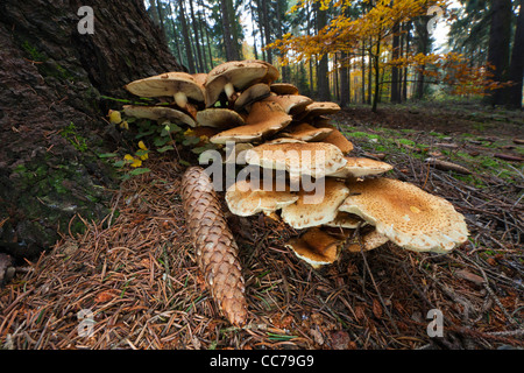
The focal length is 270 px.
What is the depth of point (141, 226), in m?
0.245
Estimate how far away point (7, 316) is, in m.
0.180
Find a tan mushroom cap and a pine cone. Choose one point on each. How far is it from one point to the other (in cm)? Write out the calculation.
Tan mushroom cap: pixel (406, 215), depth ≈ 18.8 cm
Pine cone: pixel (213, 245), depth ≈ 20.7 cm
Gap in the image plane ≈ 14.1 cm
Depth gap = 20.7 − 18.8 = 1.9 cm
Total distance = √(gap in the image plane² + depth gap²) = √(14.1² + 1.9²) = 14.2 cm
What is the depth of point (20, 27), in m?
0.234
